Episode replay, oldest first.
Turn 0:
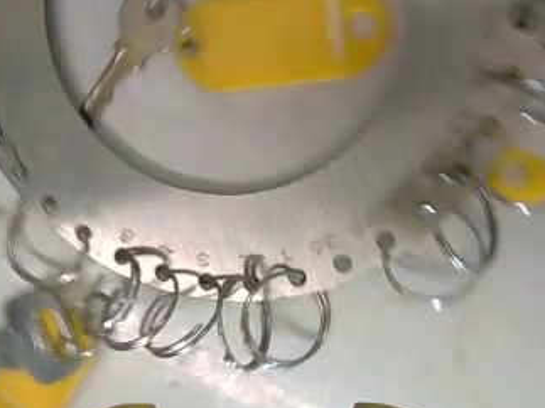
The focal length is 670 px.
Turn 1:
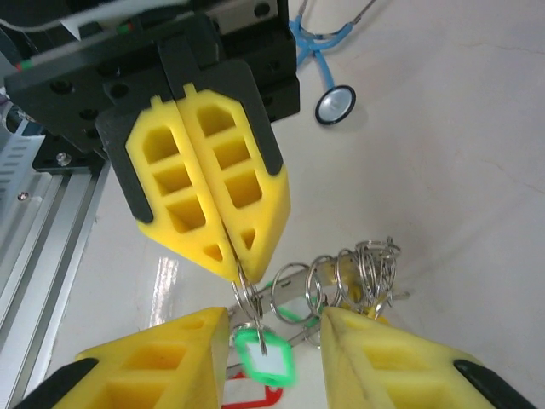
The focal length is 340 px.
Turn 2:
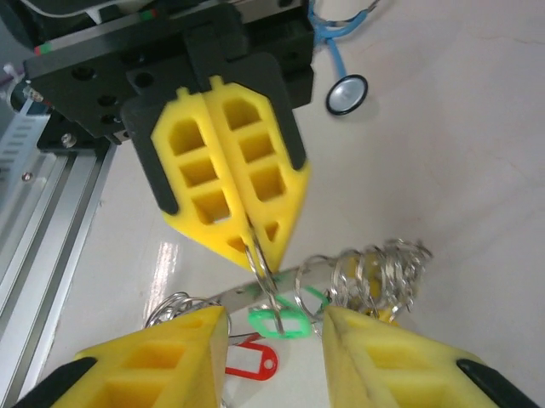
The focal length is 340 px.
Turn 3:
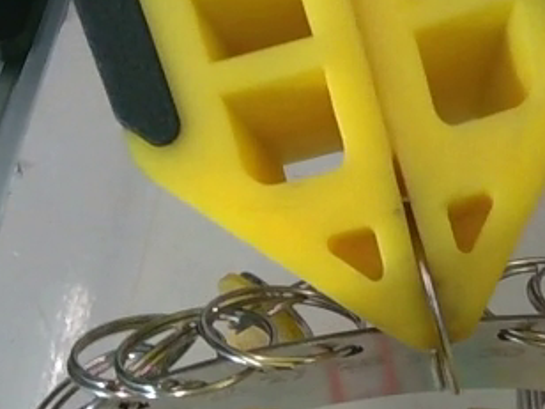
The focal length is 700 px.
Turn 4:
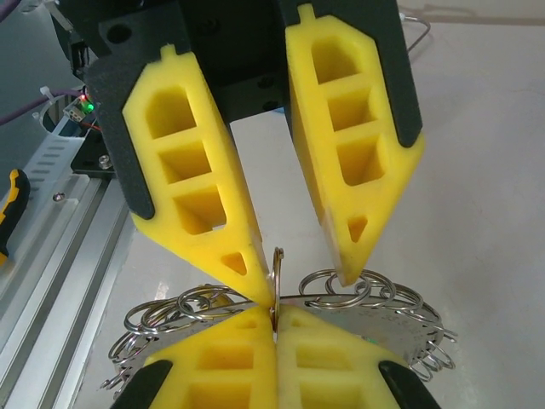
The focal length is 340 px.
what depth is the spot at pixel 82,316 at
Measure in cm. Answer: about 23.4 centimetres
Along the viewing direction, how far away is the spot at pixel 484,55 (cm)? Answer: about 45.9 centimetres
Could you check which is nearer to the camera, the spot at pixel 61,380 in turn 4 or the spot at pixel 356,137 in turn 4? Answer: the spot at pixel 356,137 in turn 4
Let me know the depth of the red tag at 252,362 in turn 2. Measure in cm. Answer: about 22.8 centimetres
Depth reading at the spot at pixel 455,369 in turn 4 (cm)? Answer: about 21.4 centimetres
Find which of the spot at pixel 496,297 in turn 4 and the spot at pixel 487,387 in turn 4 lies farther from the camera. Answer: the spot at pixel 496,297 in turn 4
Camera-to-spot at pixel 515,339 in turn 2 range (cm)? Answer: about 22.6 centimetres
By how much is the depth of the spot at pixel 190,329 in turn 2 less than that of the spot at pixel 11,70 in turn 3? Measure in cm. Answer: 22.8 centimetres
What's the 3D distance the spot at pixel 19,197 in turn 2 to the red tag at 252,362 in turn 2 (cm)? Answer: about 26.0 centimetres
